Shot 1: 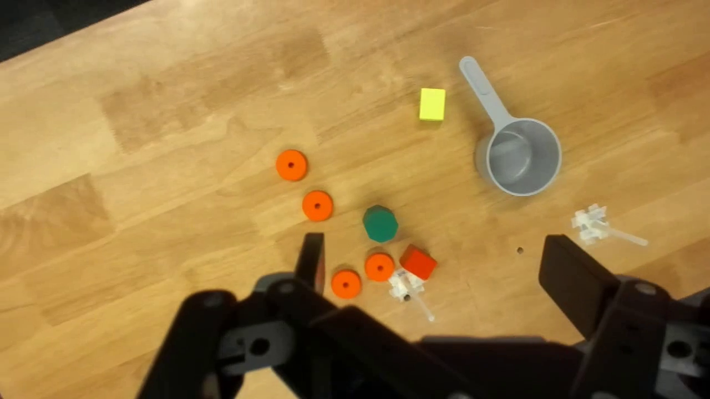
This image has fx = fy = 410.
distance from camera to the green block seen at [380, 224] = 47.1 cm
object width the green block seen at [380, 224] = 3.8 cm
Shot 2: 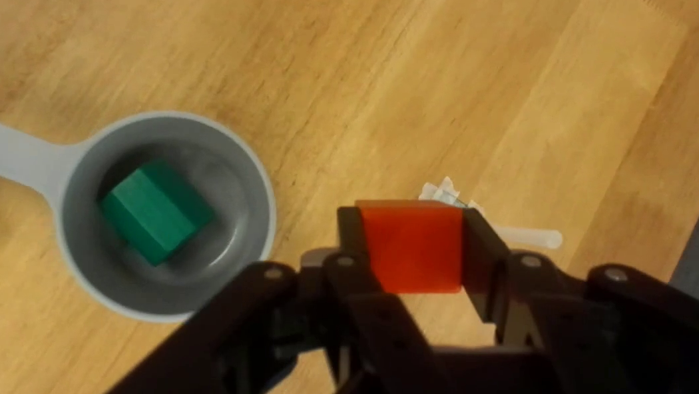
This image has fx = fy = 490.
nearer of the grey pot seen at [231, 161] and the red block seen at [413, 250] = The red block
